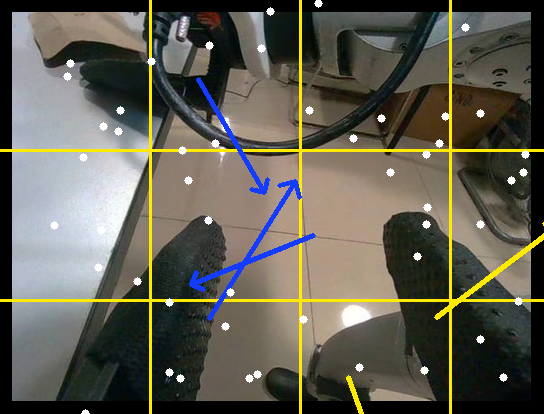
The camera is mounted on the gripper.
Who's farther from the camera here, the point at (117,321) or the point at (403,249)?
The point at (403,249).

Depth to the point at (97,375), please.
About 2.1 in.

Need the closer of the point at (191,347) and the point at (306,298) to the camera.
The point at (191,347).

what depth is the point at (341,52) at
About 6.3 in.

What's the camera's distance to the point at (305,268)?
About 38.7 in.

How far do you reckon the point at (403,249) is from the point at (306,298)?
About 34.4 in.

